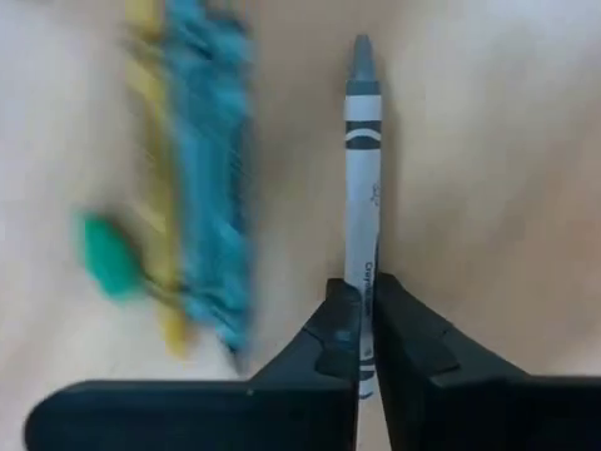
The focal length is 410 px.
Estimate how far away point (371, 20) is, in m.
0.087
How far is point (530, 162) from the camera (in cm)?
9.4
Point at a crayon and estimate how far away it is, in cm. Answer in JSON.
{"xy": [362, 164], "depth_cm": 9.0}
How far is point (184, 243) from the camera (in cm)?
10.1
